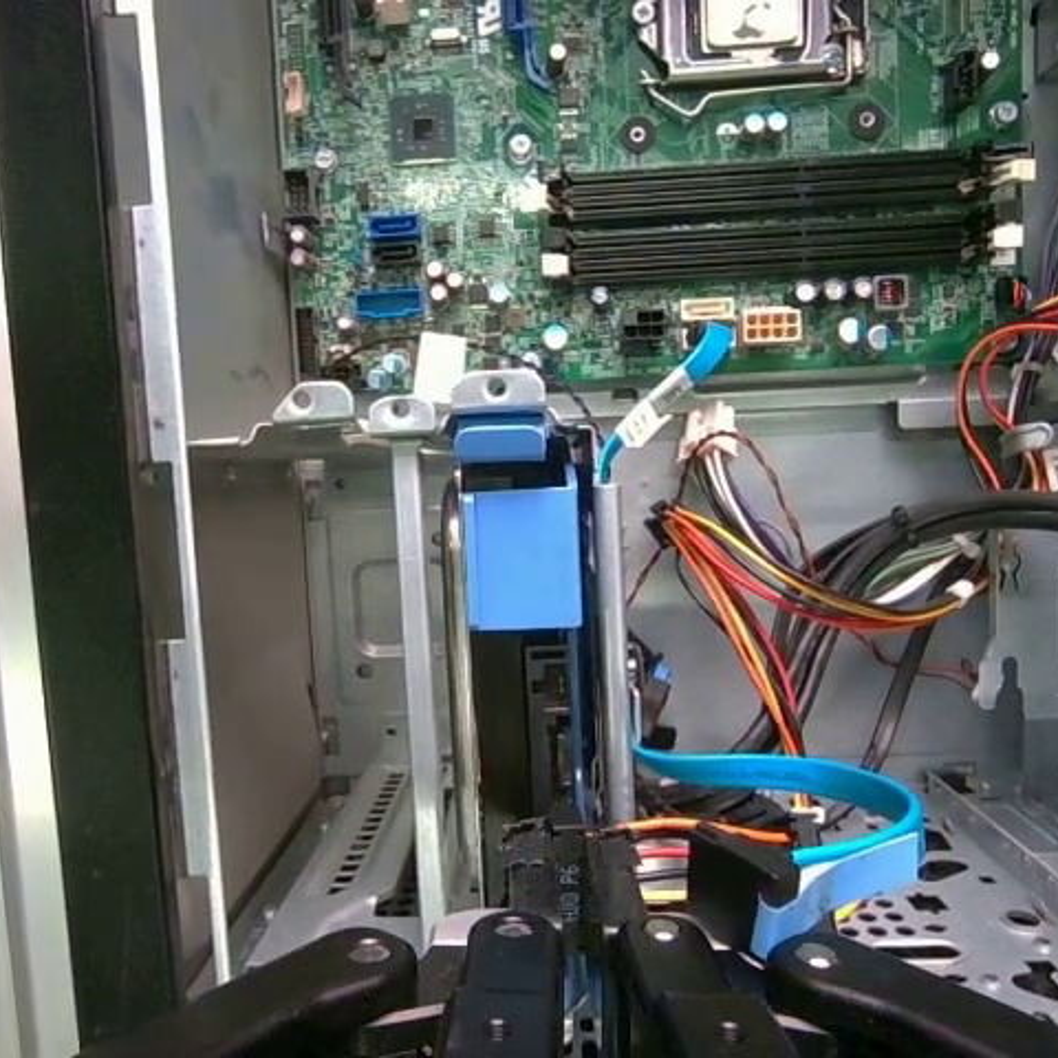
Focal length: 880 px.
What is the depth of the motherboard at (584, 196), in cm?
29.2
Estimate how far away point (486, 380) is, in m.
0.162
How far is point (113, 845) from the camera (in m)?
0.156
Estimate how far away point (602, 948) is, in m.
0.119
